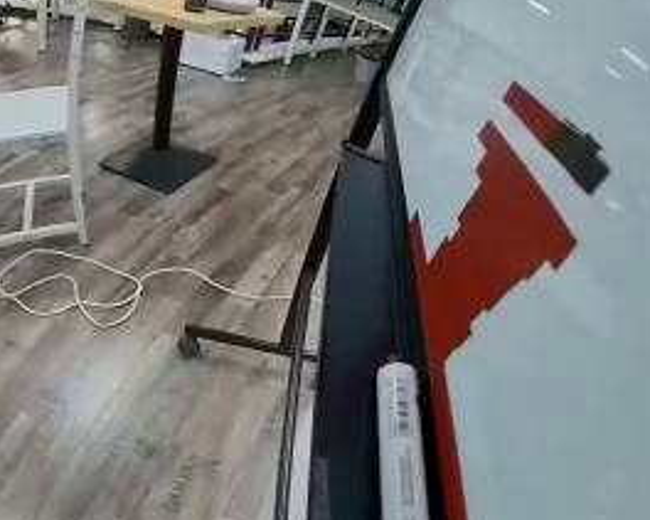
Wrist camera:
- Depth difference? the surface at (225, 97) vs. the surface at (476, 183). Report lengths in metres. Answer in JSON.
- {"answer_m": 2.510}
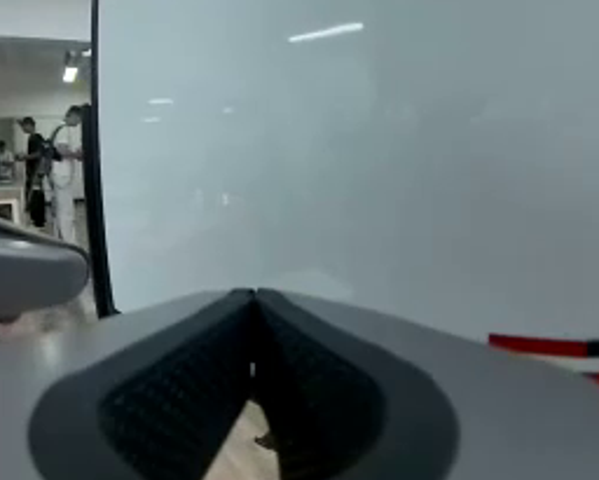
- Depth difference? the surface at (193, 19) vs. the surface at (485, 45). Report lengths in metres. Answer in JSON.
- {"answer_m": 0.121}
